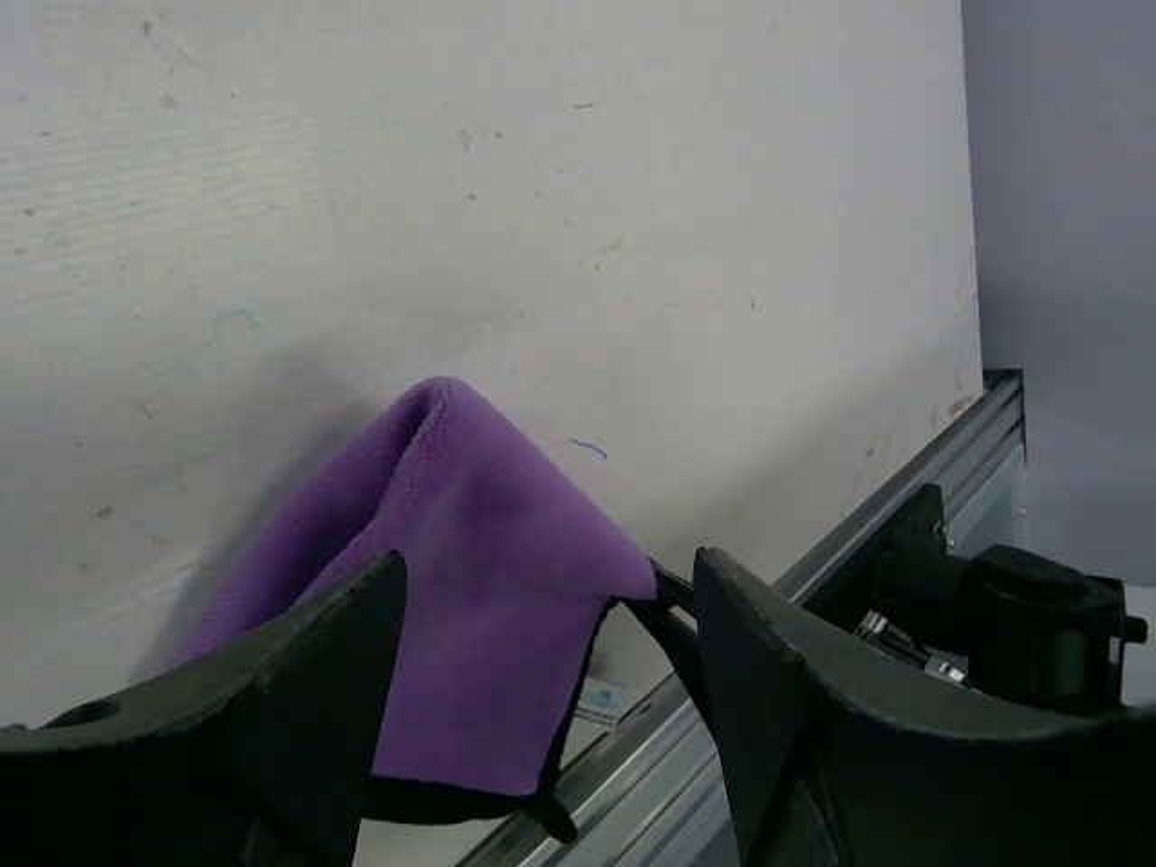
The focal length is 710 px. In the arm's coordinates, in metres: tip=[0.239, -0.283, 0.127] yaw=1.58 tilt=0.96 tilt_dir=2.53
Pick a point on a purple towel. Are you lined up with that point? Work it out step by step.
Purple towel: pixel (515, 560)
Going straight down, the gripper lands at: (368, 492)
Error right in the image: about 0.052 m
Error up in the image: about -0.030 m
Image right, in the arm's axes = (cos(yaw), sin(yaw)) = (cos(1.58), sin(1.58)) = (-0.009, 1.000)
Image up, in the arm's axes = (-sin(yaw), cos(yaw)) = (-1.000, -0.009)
Move = error right * image right + error up * image up = 0.052 * (-0.009, 1.000) + (-0.030) * (-1.000, -0.009) = (0.030, 0.052) m
Goal = tip + move = (0.239, -0.283) + (0.030, 0.052) = (0.269, -0.231) m
Distance to move = sqrt(0.030^2 + 0.052^2) = 0.060 m
Lined up (within 0.02 m)? 0.060 >= 0.02, so no
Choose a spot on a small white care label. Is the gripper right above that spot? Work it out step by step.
Small white care label: pixel (604, 699)
Going straight down, the gripper lands at: (368, 492)
Error right in the image: about 0.122 m
Error up in the image: about -0.116 m
Image right, in the arm's axes = (cos(yaw), sin(yaw)) = (cos(1.58), sin(1.58)) = (-0.009, 1.000)
Image up, in the arm's axes = (-sin(yaw), cos(yaw)) = (-1.000, -0.009)
Move = error right * image right + error up * image up = 0.122 * (-0.009, 1.000) + (-0.116) * (-1.000, -0.009) = (0.115, 0.123) m
Goal = tip + move = (0.239, -0.283) + (0.115, 0.123) = (0.354, -0.160) m
Distance to move = sqrt(0.115^2 + 0.123^2) = 0.168 m
Lined up (within 0.02 m)? 0.168 >= 0.02, so no
